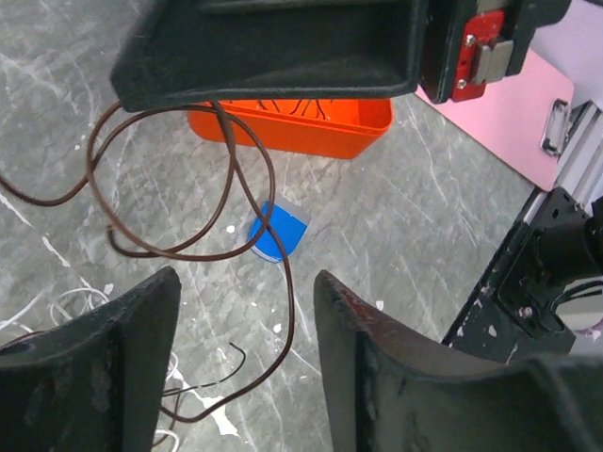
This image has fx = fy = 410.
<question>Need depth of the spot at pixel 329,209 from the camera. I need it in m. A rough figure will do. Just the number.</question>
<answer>0.40</answer>
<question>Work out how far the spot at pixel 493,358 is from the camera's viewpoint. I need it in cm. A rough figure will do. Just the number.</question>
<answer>43</answer>
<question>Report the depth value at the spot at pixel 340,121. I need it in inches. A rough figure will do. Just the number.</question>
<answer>17</answer>
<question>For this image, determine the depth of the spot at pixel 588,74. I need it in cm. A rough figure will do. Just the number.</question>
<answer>62</answer>
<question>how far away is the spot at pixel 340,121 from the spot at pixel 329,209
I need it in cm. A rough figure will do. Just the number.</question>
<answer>10</answer>
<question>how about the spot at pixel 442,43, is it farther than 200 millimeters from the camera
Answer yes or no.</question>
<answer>No.</answer>
